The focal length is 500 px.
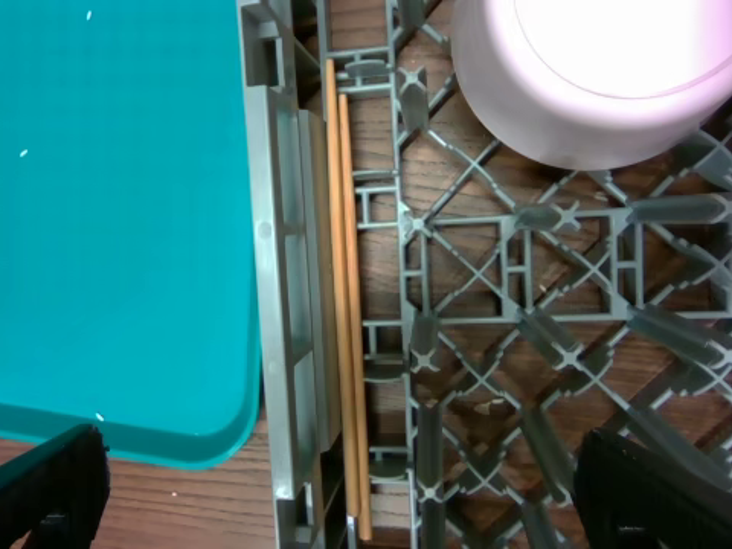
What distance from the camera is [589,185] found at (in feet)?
0.839

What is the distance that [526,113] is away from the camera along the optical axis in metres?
0.185

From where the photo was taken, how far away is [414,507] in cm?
27.1

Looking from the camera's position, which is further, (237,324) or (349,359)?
(237,324)

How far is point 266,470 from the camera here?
301 mm

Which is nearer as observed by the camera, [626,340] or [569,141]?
[569,141]

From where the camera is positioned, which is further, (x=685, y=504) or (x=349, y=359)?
(x=349, y=359)

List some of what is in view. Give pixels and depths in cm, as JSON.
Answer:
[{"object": "white bowl", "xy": [621, 77], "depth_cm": 16.6}]

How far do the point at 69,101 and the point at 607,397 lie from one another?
0.355 metres

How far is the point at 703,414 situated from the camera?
26.0 centimetres

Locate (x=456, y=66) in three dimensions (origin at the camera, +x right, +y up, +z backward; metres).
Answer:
(0.039, 0.089, -0.213)

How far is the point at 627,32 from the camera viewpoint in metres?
0.162

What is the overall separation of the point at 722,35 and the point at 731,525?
15.8cm

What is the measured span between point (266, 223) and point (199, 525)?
23.3 cm

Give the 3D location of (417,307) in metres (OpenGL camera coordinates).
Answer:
(0.027, -0.018, -0.267)

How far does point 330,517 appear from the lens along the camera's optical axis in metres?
0.254

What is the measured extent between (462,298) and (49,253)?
25.8 cm

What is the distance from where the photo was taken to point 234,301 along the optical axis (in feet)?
0.955
